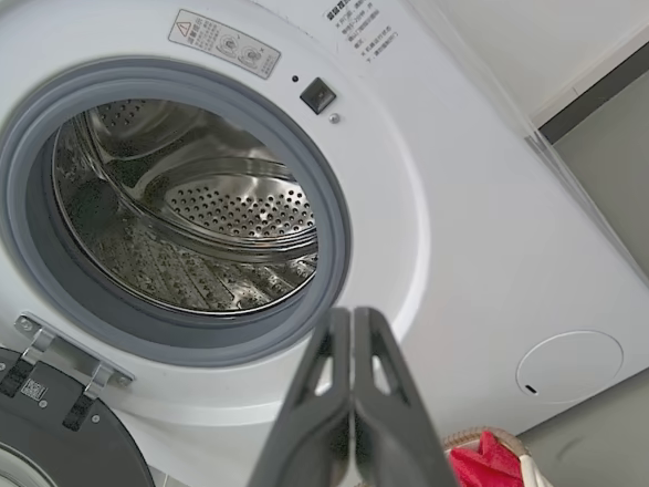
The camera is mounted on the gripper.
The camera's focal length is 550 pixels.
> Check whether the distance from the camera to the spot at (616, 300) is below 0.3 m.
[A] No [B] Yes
A
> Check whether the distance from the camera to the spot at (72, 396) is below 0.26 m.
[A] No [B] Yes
A
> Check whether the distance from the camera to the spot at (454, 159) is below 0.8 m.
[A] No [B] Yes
B
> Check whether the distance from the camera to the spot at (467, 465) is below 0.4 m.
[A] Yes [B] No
B
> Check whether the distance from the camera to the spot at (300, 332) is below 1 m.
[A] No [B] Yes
B
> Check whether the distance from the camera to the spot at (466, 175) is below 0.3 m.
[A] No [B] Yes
A
